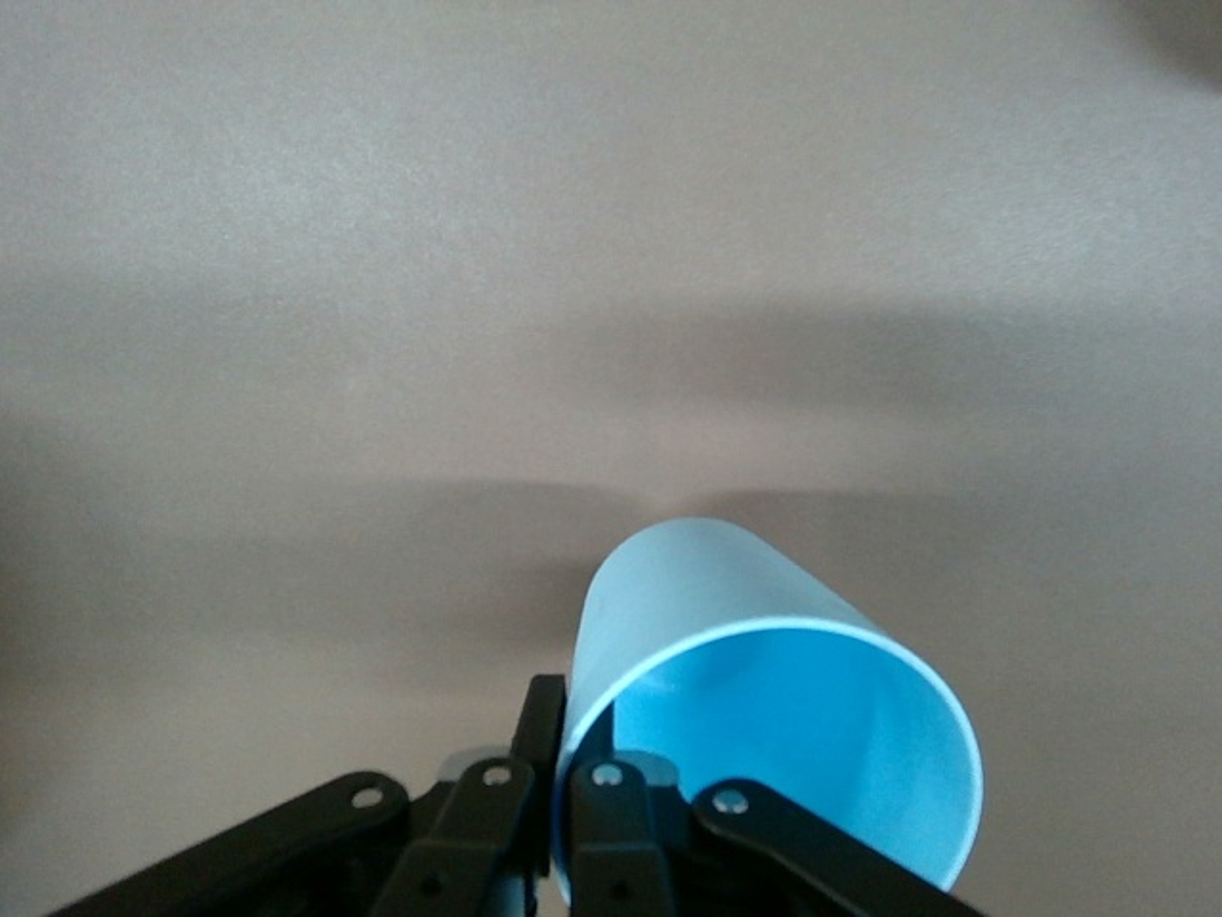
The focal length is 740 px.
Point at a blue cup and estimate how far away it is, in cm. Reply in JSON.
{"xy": [736, 667], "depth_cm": 21.9}
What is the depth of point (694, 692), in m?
0.220
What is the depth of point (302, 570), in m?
0.254
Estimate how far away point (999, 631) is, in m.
0.258
